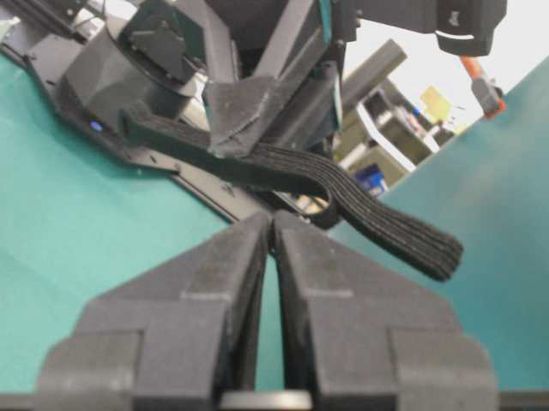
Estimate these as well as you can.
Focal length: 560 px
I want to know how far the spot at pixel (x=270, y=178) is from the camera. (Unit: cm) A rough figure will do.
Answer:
14
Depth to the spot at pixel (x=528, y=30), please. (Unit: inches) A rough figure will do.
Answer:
88
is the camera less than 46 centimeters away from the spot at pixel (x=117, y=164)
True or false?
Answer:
False.
